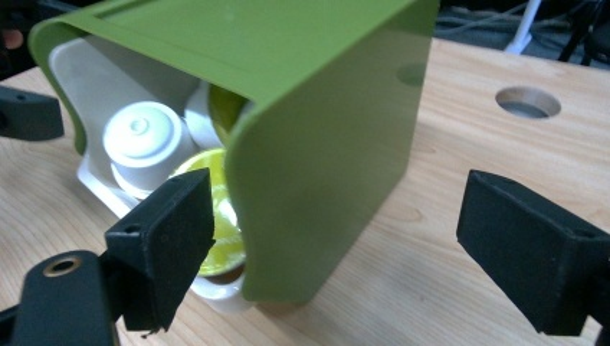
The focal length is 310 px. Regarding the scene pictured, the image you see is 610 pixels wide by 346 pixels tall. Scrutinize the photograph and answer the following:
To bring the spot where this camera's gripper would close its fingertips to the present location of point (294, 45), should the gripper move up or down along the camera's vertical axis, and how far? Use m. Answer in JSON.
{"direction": "up", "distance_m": 0.052}

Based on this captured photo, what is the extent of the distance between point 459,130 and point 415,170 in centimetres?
6.2

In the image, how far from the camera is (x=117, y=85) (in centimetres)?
16.4

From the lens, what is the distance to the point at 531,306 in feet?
0.234

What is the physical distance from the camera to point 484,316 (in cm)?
15.7

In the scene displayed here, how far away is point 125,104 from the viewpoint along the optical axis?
17.0 cm

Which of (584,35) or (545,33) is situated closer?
(584,35)

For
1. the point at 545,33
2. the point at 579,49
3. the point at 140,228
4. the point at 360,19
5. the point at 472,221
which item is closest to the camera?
the point at 140,228

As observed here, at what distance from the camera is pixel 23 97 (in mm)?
128

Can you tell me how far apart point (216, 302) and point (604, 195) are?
0.799ft

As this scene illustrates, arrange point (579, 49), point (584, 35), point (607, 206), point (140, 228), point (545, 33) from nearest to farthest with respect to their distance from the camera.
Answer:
point (140, 228) → point (607, 206) → point (584, 35) → point (579, 49) → point (545, 33)

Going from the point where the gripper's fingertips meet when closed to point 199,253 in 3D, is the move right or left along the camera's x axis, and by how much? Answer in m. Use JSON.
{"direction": "left", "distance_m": 0.036}

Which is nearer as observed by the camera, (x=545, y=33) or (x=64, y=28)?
(x=64, y=28)

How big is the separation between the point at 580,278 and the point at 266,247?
82mm

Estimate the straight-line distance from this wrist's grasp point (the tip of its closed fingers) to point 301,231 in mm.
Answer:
21

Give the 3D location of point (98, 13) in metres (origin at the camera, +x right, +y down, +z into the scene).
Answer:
(-0.098, -0.077, 0.148)

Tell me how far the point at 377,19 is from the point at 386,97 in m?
0.036

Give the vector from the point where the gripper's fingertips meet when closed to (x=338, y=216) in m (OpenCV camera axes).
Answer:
(0.008, 0.013, 0.039)

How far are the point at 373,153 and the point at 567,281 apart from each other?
0.099m

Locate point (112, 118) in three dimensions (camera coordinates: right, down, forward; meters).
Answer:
(-0.094, -0.027, 0.152)

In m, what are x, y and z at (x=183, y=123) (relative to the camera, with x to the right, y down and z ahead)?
(-0.062, -0.026, 0.160)

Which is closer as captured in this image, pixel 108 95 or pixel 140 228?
pixel 140 228

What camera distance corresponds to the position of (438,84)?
303mm

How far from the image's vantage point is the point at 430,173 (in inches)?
8.90

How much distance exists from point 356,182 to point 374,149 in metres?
0.019

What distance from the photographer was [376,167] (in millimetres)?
166

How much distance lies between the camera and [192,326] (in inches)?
6.60
